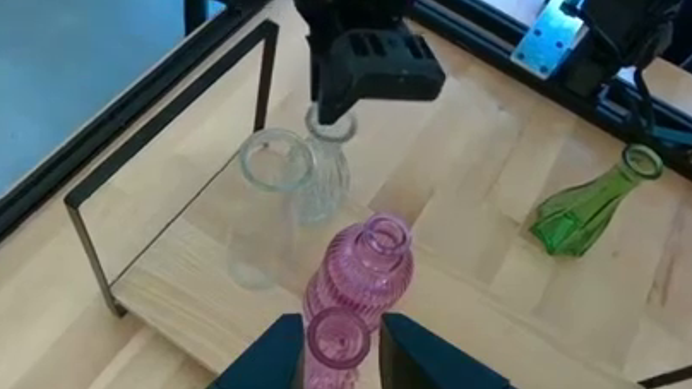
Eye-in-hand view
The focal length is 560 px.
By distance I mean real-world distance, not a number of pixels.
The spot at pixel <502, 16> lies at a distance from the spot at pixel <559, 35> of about 0.073 m.
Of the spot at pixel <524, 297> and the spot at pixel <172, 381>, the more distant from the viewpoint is the spot at pixel <524, 297>.
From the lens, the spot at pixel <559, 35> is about 0.739 m away.
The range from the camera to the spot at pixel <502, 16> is 0.746 m.
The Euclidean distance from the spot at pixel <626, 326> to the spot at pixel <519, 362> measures 0.163 m.
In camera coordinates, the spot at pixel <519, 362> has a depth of 0.460 m.
